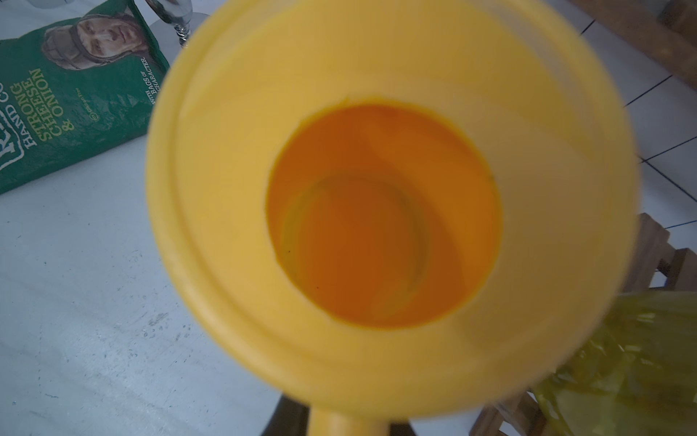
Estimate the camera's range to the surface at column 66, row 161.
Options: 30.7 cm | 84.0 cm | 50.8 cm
30.7 cm
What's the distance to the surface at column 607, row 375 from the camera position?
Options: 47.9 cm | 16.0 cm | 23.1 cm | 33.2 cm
16.0 cm
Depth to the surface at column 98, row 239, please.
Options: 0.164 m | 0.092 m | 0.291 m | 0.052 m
0.291 m
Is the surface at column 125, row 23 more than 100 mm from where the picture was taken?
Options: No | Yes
Yes
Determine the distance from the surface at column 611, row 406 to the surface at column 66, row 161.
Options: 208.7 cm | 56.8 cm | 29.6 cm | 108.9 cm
56.8 cm
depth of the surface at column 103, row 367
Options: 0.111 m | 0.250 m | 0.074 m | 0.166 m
0.250 m
